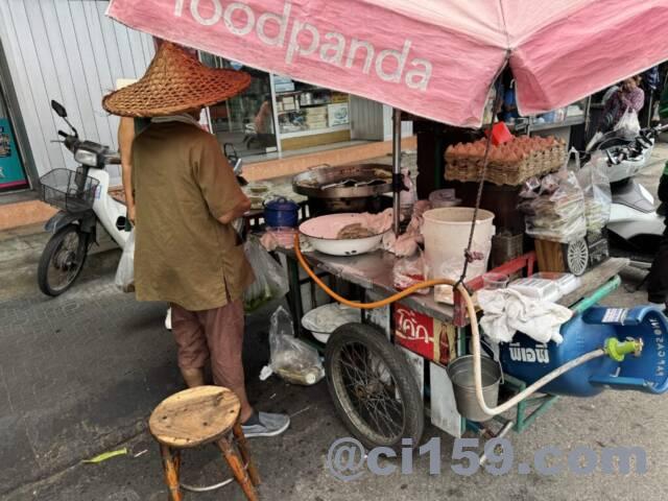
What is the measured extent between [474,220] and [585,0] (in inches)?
29.2

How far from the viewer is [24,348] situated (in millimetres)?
3746

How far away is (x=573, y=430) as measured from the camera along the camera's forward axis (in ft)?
8.66

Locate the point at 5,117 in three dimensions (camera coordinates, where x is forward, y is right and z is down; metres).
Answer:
(6.80, -4.55, -1.84)

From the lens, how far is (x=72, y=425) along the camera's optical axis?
288 cm

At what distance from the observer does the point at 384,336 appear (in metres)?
2.35

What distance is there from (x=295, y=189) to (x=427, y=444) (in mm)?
1706

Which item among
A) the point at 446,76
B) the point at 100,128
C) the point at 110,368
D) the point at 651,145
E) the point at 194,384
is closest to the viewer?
the point at 446,76

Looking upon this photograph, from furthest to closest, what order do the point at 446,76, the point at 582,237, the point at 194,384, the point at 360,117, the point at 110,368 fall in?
the point at 360,117, the point at 110,368, the point at 194,384, the point at 582,237, the point at 446,76

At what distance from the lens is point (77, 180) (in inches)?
180

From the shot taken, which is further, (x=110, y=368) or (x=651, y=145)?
(x=651, y=145)

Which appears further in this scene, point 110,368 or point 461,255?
point 110,368

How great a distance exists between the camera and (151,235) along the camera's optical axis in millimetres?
2330

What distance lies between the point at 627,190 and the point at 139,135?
422cm

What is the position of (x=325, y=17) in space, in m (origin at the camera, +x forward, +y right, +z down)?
(1.46, -0.03, -0.69)

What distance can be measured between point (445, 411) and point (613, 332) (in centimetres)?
80

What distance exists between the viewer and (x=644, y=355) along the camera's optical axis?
6.53 ft

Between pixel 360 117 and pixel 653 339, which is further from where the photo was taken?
pixel 360 117

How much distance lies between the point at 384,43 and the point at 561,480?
6.91 ft

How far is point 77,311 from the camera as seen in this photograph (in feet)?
14.2

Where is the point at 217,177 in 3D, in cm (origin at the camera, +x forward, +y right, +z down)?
(221, -53, -33)

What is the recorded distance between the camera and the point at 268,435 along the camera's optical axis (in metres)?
2.70

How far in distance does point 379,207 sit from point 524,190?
0.98 metres
